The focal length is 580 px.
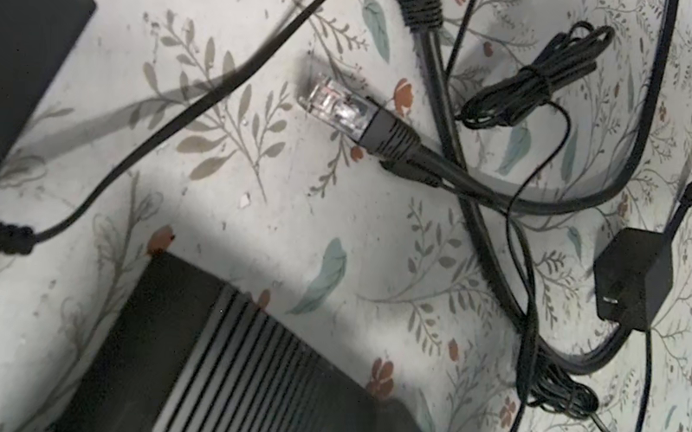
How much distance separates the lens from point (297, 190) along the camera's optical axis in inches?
6.89

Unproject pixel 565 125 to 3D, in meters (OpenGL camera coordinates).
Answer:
(0.110, 0.046, -0.317)

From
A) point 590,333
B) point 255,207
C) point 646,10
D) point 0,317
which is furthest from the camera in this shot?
point 646,10

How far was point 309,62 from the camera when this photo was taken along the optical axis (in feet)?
0.560

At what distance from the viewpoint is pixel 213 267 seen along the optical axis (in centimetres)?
15.6

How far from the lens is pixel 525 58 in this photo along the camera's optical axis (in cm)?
27.5

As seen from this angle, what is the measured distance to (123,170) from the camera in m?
0.121

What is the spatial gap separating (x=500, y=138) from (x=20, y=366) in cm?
20.7

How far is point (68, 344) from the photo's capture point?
0.420 feet

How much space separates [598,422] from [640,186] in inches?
5.55

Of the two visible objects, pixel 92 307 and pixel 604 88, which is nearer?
pixel 92 307

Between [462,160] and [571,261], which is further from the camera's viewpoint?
[571,261]

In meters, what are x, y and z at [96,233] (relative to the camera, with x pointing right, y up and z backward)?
(-0.057, -0.004, -0.128)

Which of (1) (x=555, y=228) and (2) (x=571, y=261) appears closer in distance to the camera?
(1) (x=555, y=228)

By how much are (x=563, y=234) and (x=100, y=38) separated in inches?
10.58

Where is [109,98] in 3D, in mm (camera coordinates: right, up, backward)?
(-54, 25, -124)

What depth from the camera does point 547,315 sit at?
32.4 cm

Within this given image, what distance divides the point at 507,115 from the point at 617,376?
23.9 cm

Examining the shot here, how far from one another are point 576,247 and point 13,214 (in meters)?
0.300

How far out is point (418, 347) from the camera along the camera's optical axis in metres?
0.236

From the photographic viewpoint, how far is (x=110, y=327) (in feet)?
0.444

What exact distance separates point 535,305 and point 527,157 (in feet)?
0.203

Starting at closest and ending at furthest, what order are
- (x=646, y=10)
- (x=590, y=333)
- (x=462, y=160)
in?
(x=462, y=160), (x=590, y=333), (x=646, y=10)
